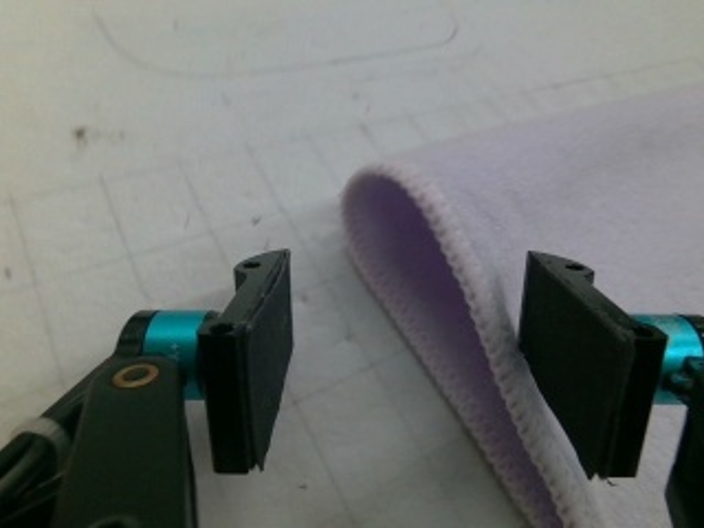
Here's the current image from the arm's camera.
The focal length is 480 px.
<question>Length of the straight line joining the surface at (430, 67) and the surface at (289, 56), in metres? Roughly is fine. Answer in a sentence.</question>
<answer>As the crow flies, the surface at (430, 67) to the surface at (289, 56) is 0.06 metres.</answer>
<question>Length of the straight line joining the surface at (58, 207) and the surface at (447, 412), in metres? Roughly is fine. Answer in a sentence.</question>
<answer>As the crow flies, the surface at (58, 207) to the surface at (447, 412) is 0.10 metres.</answer>
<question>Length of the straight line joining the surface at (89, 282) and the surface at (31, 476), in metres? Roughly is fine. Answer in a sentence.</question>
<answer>As the crow flies, the surface at (89, 282) to the surface at (31, 476) is 0.05 metres.</answer>
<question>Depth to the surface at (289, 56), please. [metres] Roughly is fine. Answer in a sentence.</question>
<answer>The surface at (289, 56) has a depth from the camera of 0.17 metres.</answer>
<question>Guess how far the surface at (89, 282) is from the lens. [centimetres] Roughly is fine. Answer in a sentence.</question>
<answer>The range from the camera to the surface at (89, 282) is 11 centimetres.</answer>
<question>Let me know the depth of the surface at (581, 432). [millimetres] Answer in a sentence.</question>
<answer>The camera sees the surface at (581, 432) at a depth of 72 millimetres.</answer>
